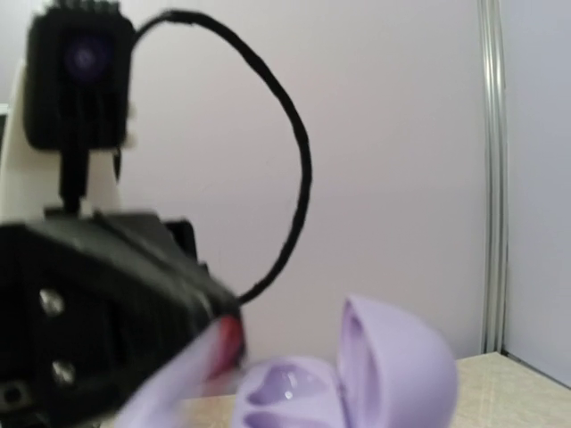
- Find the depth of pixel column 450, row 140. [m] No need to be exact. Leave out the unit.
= 0.81
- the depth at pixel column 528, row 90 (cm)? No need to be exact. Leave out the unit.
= 74
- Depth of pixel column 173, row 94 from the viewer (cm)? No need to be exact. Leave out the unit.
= 69
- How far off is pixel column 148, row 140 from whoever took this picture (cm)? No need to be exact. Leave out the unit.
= 68
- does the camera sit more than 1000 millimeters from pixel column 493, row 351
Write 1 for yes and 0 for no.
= 0
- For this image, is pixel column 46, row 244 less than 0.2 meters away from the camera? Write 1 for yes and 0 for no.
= 1
